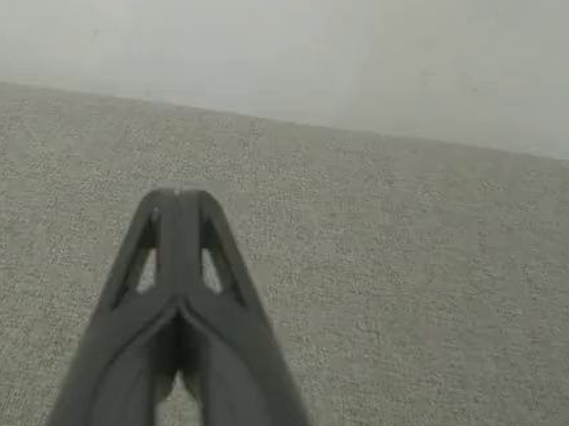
Does the spot at (22,262) appear deeper in the image than the spot at (484,203)? (Y/N)
N

Does the spot at (330,111) appear deeper in the image than the spot at (470,288)? (Y/N)
Y

Does the spot at (3,203) appear deeper in the image than the spot at (284,158)? (Y/N)
N

Looking at this photo, what's the depth of the spot at (25,234) (cm)?
31.1 cm

what's the real distance the spot at (470,288) to the spot at (284,158)
[cm]
13.1 cm

Can you estimate how far the spot at (484,203) is from the spot at (22,262) (cm)?
27.3 cm

How far does the spot at (3,203) sit from the spot at (330,111) (cm)?
32.6 cm

